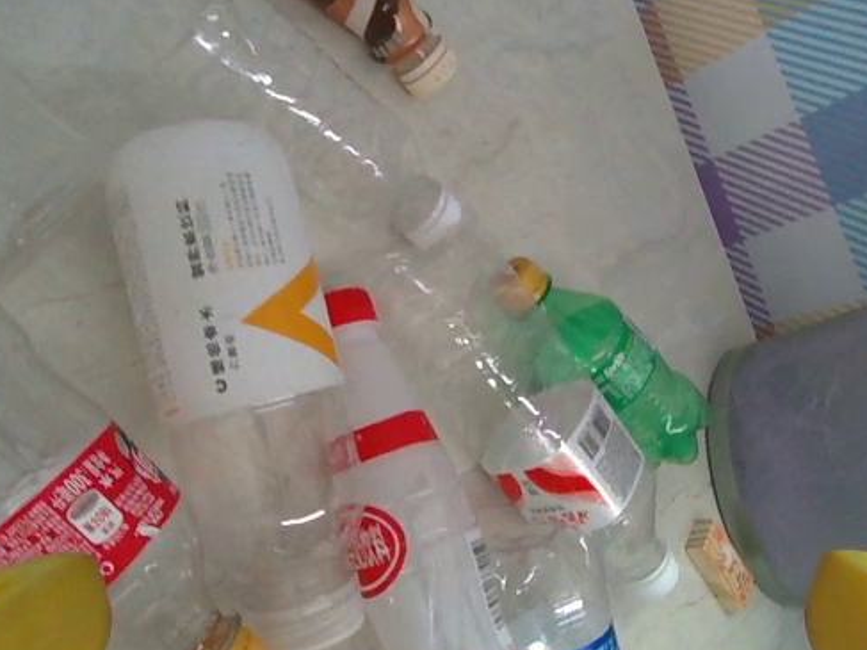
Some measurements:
Q1. Should the gripper move right or left so that it ends up farther from the green bottle seen at column 613, row 369?
A: left B: right
A1. A

Q2. Seen from the wrist camera, is moving the green bottle seen at column 613, row 369 toward the white-labelled bottle seen at column 221, row 280 a move to the right or to the left?
A: right B: left
A2. B

Q3. Is the red-banded bottle seen at column 390, row 520 sitting left or right of the green bottle seen at column 613, row 369 in the photo?
A: left B: right
A3. A

Q4. On screen, must the white-labelled bottle seen at column 221, row 280 move down or up to reach the red-banded bottle seen at column 390, row 520?
A: up B: down
A4. B

Q5. Vertically in the frame, which direction is the green bottle seen at column 613, row 369 from the red-banded bottle seen at column 390, row 520: down or up?
A: up B: down
A5. A

